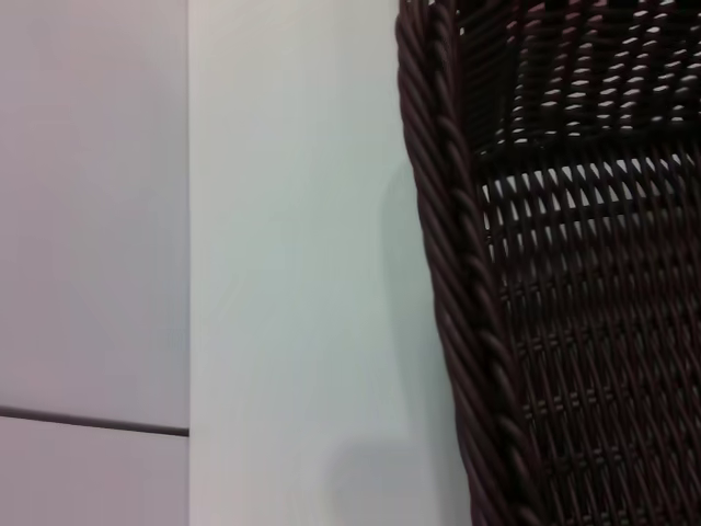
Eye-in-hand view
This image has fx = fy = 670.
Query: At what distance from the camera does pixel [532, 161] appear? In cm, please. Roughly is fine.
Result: About 38 cm
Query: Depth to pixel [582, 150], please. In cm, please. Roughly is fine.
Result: About 38 cm
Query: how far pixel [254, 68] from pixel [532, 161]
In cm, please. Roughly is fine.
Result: About 18 cm
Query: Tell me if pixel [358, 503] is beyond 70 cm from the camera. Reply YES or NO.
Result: NO
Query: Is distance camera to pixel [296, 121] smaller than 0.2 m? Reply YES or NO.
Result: NO
